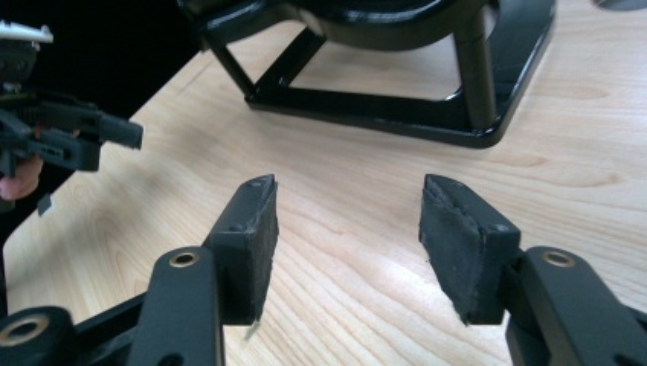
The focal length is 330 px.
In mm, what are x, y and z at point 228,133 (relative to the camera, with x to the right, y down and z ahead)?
(-105, -54, 368)

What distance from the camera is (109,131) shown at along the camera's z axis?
0.310 m

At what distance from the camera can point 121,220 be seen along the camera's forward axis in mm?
361

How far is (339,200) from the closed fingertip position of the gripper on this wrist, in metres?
0.129

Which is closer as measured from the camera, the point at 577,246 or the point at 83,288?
the point at 577,246

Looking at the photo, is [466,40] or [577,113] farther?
[577,113]

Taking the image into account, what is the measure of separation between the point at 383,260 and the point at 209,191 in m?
0.192

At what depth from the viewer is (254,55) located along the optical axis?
18.11 inches

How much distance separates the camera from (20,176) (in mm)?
269

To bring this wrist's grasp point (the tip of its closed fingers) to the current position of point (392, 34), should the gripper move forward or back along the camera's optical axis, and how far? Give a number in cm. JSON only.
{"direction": "forward", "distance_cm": 4.7}

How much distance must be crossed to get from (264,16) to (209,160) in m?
0.169

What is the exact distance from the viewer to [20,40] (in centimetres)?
27.3

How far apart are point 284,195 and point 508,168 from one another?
0.527 feet

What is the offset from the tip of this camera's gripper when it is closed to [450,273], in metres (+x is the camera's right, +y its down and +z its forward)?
(0.024, 0.017, -0.028)

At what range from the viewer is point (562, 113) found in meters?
0.203

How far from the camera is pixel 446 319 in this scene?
166mm

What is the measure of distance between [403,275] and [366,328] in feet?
0.117

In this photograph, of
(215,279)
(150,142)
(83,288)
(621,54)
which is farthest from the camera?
(150,142)

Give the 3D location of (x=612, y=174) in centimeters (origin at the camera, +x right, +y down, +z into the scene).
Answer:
(15.1, -0.4, 17.1)

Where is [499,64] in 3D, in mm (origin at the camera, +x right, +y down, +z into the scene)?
(125, -83, 233)

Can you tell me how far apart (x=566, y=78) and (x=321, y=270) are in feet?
0.671

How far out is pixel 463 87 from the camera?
0.188 metres

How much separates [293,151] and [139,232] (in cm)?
17.9

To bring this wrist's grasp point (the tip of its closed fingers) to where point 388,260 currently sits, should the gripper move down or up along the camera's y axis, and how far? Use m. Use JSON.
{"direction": "down", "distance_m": 0.040}

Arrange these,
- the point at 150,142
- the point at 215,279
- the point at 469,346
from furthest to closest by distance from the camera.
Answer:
the point at 150,142, the point at 469,346, the point at 215,279

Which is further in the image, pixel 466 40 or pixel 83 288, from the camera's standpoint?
pixel 83 288

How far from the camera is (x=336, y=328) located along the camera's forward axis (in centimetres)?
18.8
